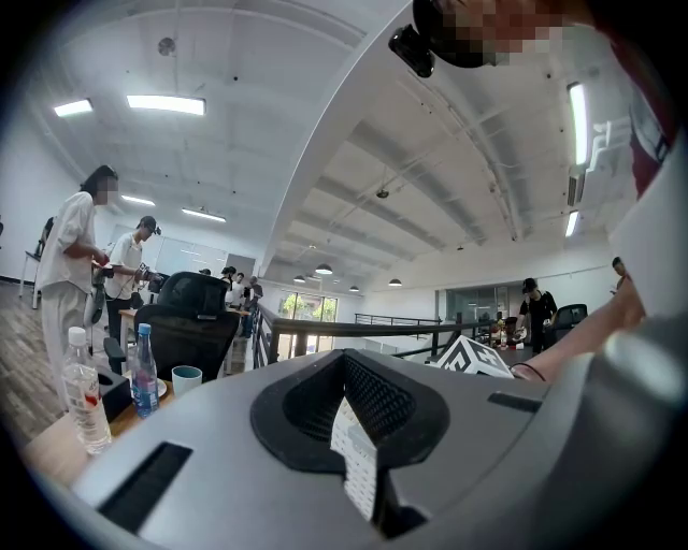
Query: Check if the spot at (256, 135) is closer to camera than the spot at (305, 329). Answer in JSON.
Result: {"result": false}
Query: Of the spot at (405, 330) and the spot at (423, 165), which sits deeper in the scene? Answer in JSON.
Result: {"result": "spot at (423, 165)"}
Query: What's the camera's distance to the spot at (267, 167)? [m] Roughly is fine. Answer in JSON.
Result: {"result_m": 2.8}
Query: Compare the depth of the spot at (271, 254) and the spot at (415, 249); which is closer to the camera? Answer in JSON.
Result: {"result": "spot at (271, 254)"}
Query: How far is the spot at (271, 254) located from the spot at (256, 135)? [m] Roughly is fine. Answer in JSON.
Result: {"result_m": 2.4}
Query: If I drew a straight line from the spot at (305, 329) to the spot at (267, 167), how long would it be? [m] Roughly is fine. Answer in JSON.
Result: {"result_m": 3.4}
